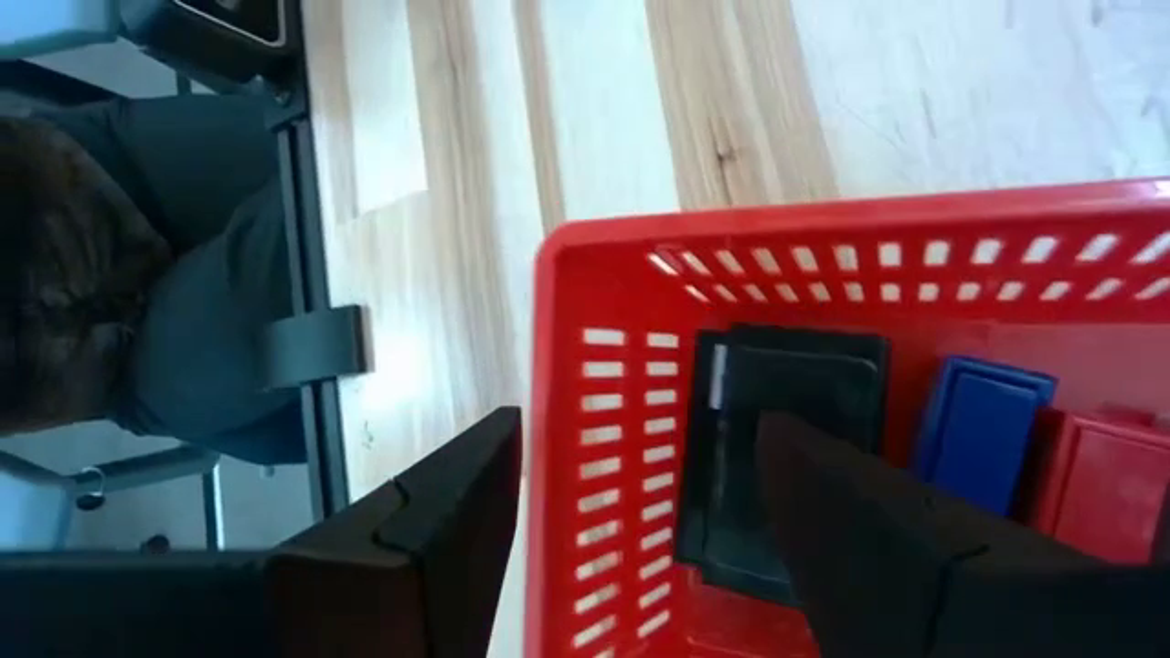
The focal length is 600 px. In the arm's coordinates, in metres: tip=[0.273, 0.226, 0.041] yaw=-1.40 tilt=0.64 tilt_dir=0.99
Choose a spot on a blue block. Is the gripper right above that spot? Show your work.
Blue block: at (982, 435)
Spot straight below the gripper: (691, 422)
Gap right in the image ≈ 0.056 m
Gap up in the image ≈ 0.000 m
Image right, in the arm's axes = (cos(yaw), sin(yaw)) = (cos(-1.40), sin(-1.40)) = (0.170, -0.985)
Image up, in the arm's axes = (-sin(yaw), cos(yaw)) = (0.985, 0.170)
Move = gap right × image right + gap up × image up = 0.056 × (0.170, -0.985) + 0.000 × (0.985, 0.170) = (0.010, -0.055) m
Target = tip + move = (0.273, 0.226) + (0.010, -0.055) = (0.283, 0.171) m
Length of the move = √(0.010² + (-0.055)²) = 0.056 m
Lined up (within 0.02 m)? 0.056 ≥ 0.02, so no
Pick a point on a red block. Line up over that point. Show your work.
Red block: at (1116, 477)
Spot straight below the gripper: (691, 422)
Gap right in the image ≈ 0.073 m
Gap up in the image ≈ -0.006 m
Image right, in the arm's axes = (cos(yaw), sin(yaw)) = (cos(-1.40), sin(-1.40)) = (0.170, -0.985)
Image up, in the arm's axes = (-sin(yaw), cos(yaw)) = (0.985, 0.170)
Move = gap right × image right + gap up × image up = 0.073 × (0.170, -0.985) + (-0.006) × (0.985, 0.170) = (0.007, -0.073) m
Target = tip + move = (0.273, 0.226) + (0.007, -0.073) = (0.280, 0.153) m
Length of the move = √(0.007² + (-0.073)²) = 0.073 m
Lined up to begin with (within 0.02 m)? 0.073 ≥ 0.02, so no
